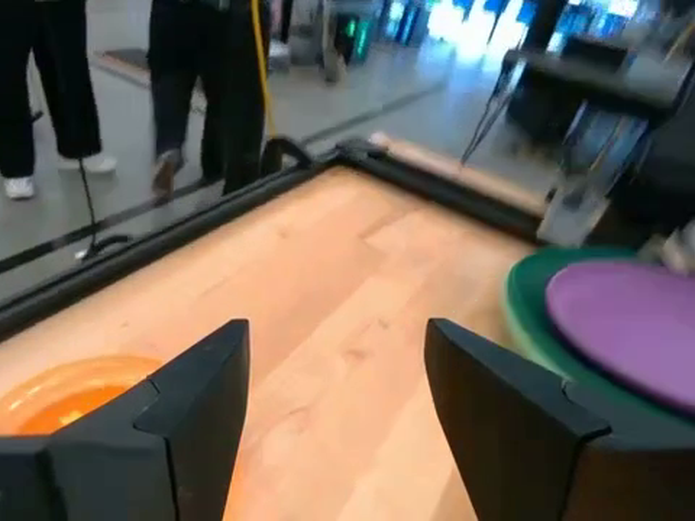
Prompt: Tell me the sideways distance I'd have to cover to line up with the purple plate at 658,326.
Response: right: 0.289 m

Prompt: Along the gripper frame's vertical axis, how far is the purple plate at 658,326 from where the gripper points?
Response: down: 0.122 m

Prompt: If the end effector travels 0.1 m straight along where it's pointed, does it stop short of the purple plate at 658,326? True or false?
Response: true

